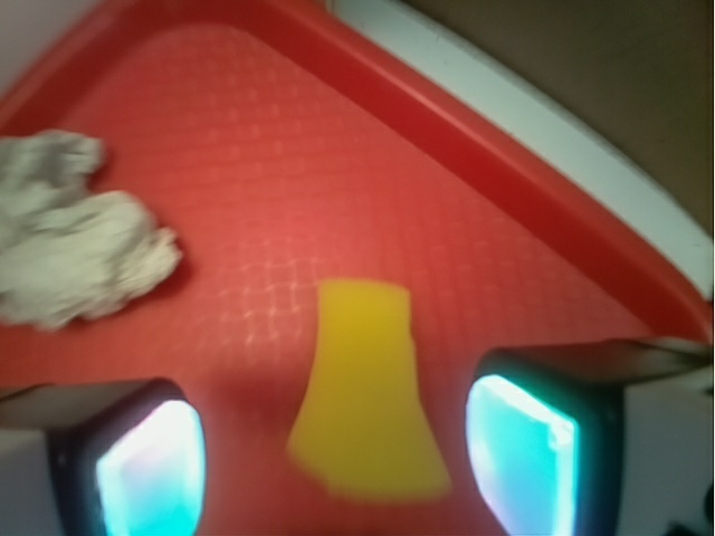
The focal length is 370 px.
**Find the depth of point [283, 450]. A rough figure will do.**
12 cm.

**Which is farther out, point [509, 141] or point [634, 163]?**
Point [634, 163].

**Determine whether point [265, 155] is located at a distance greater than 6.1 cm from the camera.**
Yes.

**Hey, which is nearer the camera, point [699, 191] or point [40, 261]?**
Point [40, 261].

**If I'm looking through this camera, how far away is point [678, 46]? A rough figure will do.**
10 cm.

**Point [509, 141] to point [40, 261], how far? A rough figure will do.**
16 cm.

